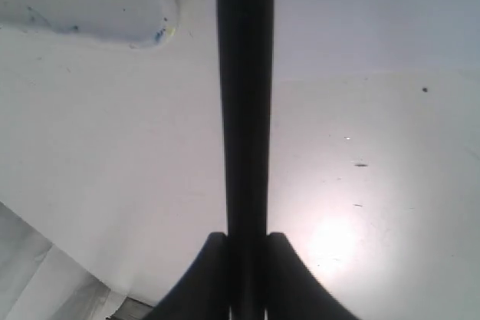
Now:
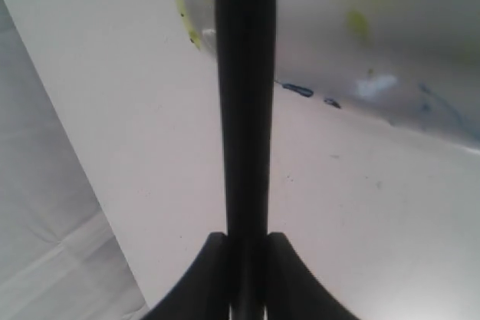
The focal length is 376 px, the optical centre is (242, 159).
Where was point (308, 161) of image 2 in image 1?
[35, 71]
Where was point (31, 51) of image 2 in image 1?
out of view
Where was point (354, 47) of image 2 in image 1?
out of view
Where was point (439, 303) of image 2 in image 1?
[144, 137]
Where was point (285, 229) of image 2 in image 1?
[62, 126]
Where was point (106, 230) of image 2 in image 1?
out of view
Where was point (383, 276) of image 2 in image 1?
[118, 133]
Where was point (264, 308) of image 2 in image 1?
on the gripper
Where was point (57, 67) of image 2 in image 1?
out of view
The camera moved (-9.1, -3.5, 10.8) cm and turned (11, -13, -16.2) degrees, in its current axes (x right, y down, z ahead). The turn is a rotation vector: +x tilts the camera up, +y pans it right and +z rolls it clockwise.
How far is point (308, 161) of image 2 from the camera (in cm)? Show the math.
Match in image 1: (35, 71)
Lens distortion: small
With the camera's turn undone = (35, 71) rotated by (-11, 13, 16.2) degrees = (158, 112)
Disparity in x = 158 - 308 = -150 px
Pixels from centre = 158 - 242 = -84 px
Depth = (focal length * move right - pixels from centre * move ahead) / disparity = (376 * (-9.1) - (-84) * 10.8) / (-150) = (-3421.6 - (-907.2)) / (-150) = -2514.4 / (-150) = 16.8 cm
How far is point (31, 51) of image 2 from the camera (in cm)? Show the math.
Match in image 1: out of view, so can't triangulate
Estimated depth: about 37.4 cm
